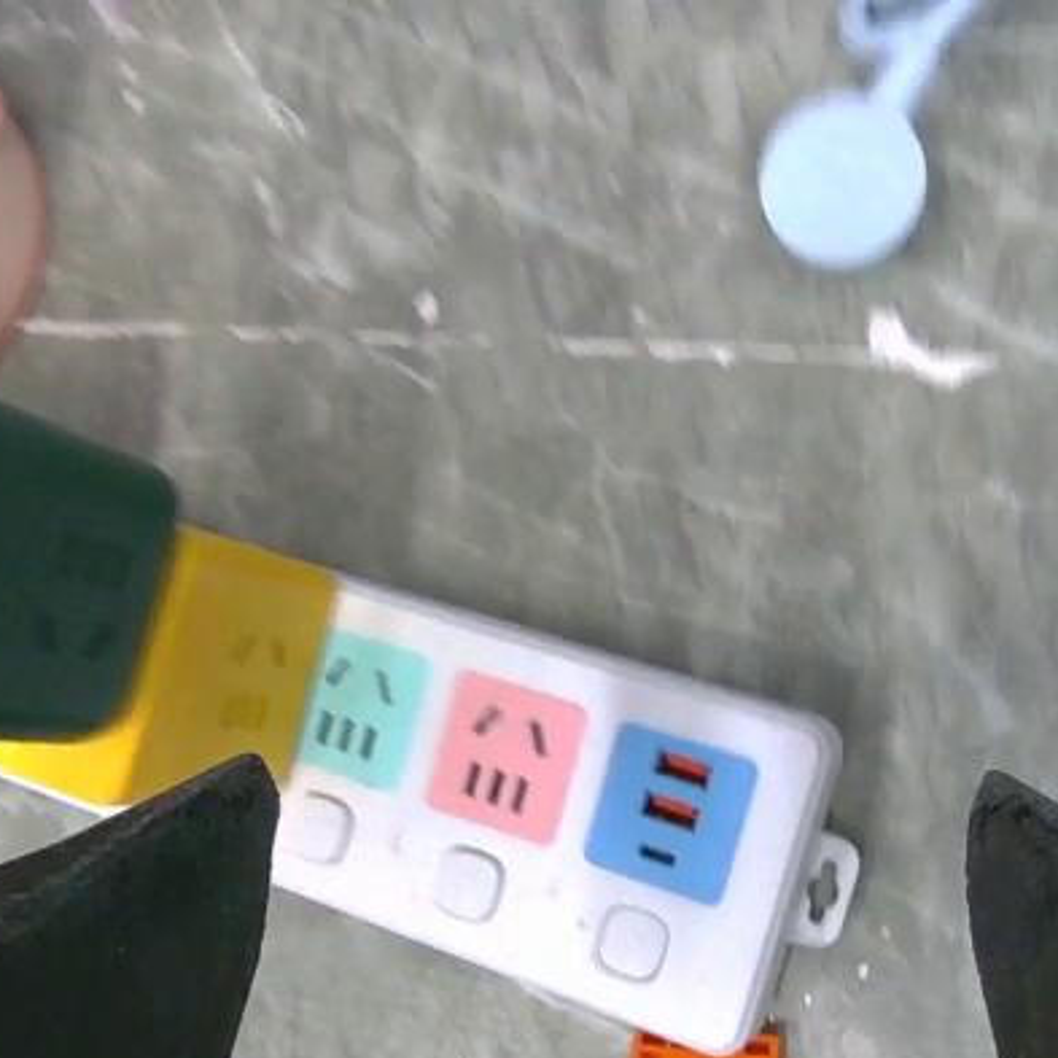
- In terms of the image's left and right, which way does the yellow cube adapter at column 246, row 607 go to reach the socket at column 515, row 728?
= right
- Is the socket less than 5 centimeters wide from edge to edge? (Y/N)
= Y
